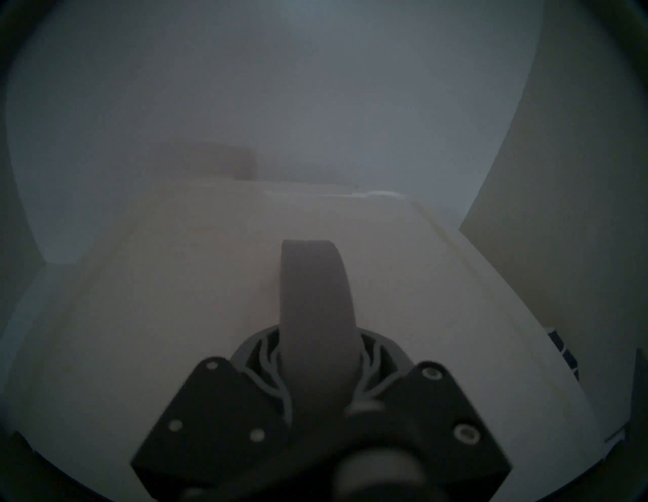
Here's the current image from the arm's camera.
[request] How distant is the surface at 525,151 from the surface at 502,146?
[reply] Around 0.055 meters.
[request] How distant is the surface at 440,454 from the surface at 529,223?
[reply] Around 0.516 meters.
[request] How distant is the surface at 564,213 from the surface at 245,84?
[reply] Around 0.538 meters.
[request] depth check: the surface at 440,454 vs the surface at 529,223, which is farther
[reply] The surface at 529,223.
